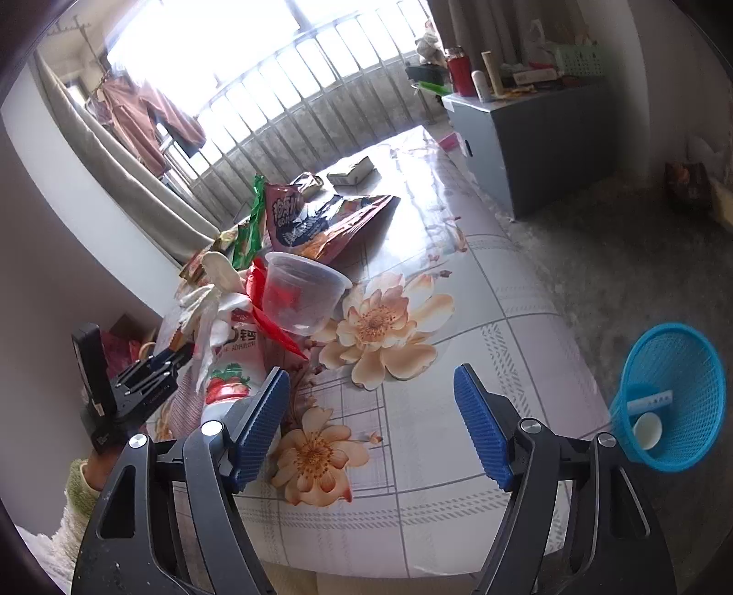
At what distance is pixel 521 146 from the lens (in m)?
0.657

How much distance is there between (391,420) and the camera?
17.9cm

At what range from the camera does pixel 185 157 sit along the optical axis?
1.659m

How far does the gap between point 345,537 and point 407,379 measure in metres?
0.123

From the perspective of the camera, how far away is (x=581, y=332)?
54.9 cm

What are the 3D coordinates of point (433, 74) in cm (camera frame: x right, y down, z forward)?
(30.2, -115.3, 107.2)

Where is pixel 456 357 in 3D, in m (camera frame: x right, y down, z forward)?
(0.056, 0.038, 0.183)

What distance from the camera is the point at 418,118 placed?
172.9cm

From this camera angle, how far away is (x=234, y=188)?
197.2 centimetres

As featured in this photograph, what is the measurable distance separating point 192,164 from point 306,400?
238.1cm

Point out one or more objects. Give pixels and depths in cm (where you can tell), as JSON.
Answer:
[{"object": "red-brown snack bag", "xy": [320, 224], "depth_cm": 38.3}, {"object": "bare tablecloth", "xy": [428, 412], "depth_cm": 17.1}, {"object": "clear plastic cup", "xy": [302, 293]}, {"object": "blue mesh basket", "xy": [669, 398]}, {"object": "strawberry-print bottle", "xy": [228, 389], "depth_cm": 18.1}]

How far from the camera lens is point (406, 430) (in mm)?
170

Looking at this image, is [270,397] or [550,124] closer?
[270,397]

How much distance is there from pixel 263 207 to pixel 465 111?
2.523 ft

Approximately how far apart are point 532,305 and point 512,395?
7.5cm

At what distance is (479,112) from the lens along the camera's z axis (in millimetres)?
636

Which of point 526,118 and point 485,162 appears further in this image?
point 485,162
